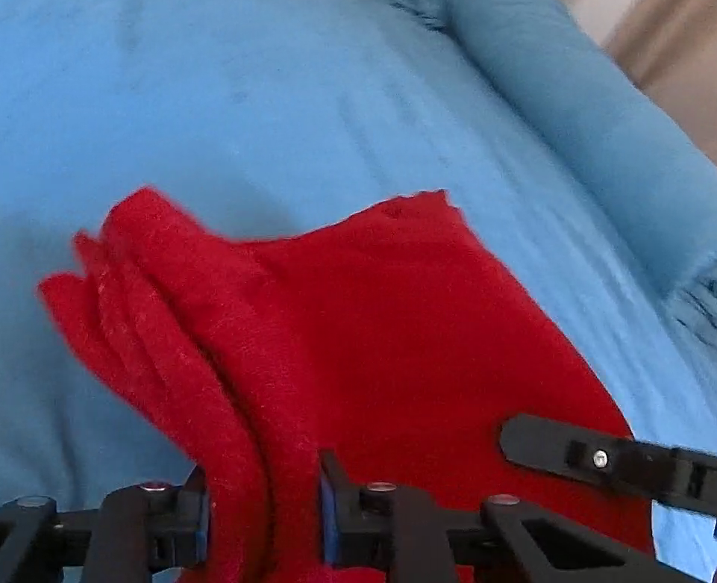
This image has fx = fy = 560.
The offset in depth of point (709, 300) relative to point (66, 4) is 285 millimeters.
Point (90, 98) has a depth from the camera of 351 millimeters.
The straight-line distance between point (485, 12) and point (66, 4) is 821 millimeters.
In camera coordinates, point (632, 274) has a depth of 673 millimeters.
From the lens, point (3, 57) is about 331 millimeters away.
The camera is separated from point (485, 12) by 993 millimeters.
